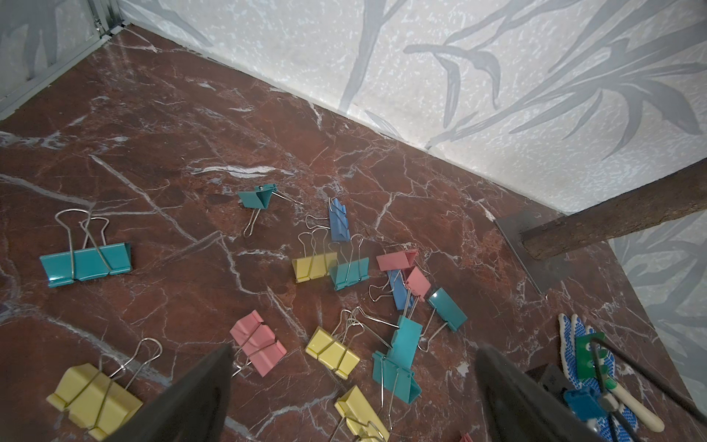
What is the real-world size of the yellow clip located at (x=325, y=348) at its longest?
around 5.1 centimeters

Which is closer to the camera if you compare the pink clip located at (x=401, y=260) and the yellow clip located at (x=325, y=348)?
the yellow clip

How far back from the lens is the teal binder clip located at (x=445, y=306)?
around 33.5 centimeters

